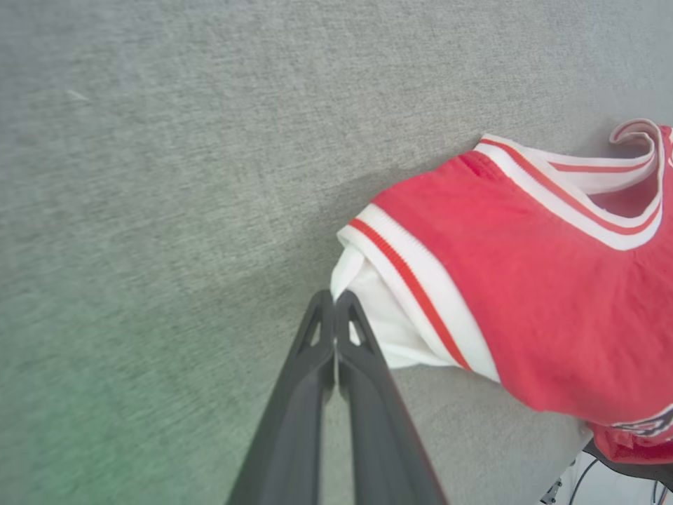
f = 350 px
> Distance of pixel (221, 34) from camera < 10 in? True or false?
true
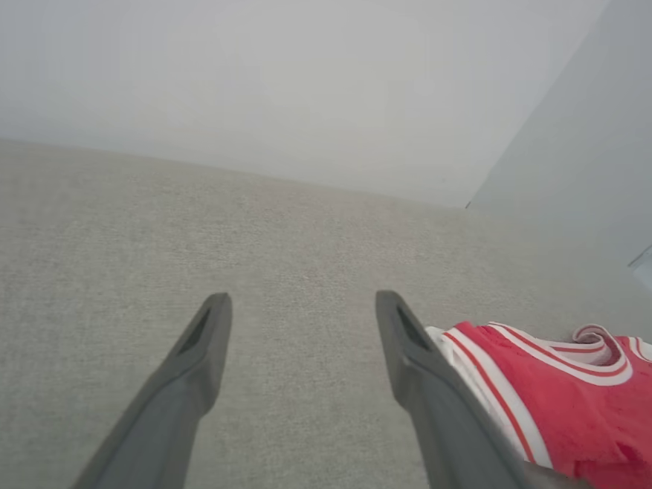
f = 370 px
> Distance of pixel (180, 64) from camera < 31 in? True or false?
true
